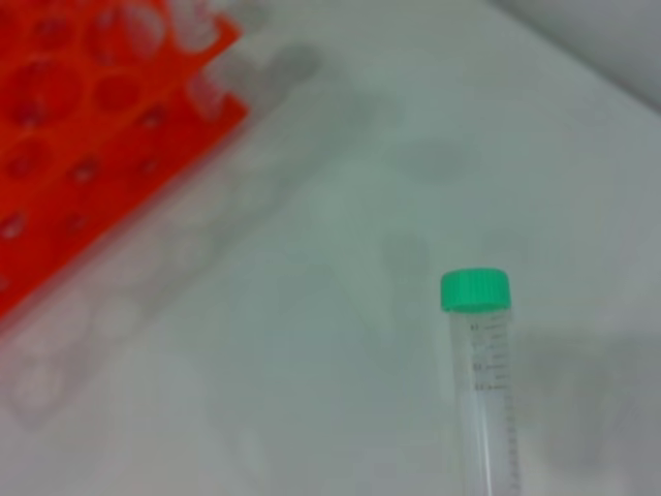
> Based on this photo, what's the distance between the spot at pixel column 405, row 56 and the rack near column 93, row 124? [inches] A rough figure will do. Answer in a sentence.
Measured in 3D, the distance from the spot at pixel column 405, row 56 to the rack near column 93, row 124 is 6 inches.
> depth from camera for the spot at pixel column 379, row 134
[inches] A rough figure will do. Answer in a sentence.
The photo places the spot at pixel column 379, row 134 at a depth of 11 inches.
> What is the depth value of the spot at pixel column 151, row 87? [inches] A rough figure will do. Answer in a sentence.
From the lens, the spot at pixel column 151, row 87 is about 8 inches away.
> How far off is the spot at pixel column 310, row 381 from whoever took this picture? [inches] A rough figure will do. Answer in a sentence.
The distance from the camera to the spot at pixel column 310, row 381 is 9 inches.
